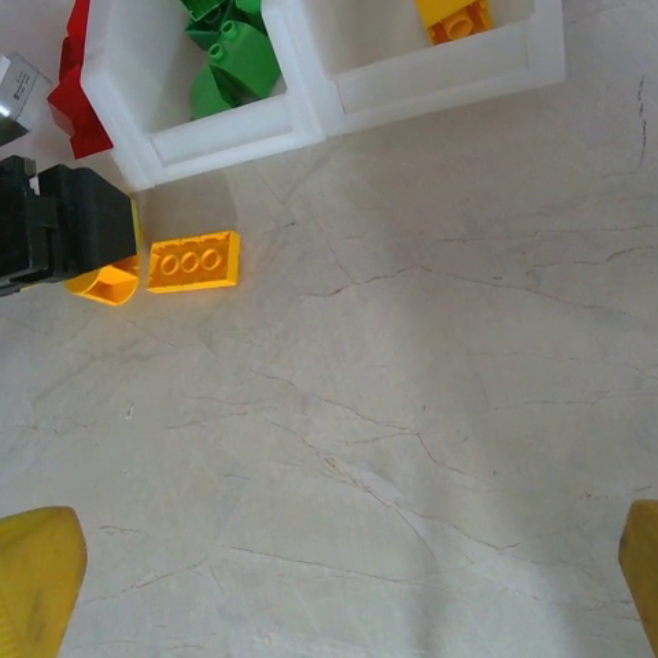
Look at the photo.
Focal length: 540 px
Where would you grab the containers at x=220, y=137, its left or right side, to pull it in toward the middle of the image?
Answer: right
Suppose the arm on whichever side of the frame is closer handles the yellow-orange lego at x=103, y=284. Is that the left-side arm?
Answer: yes
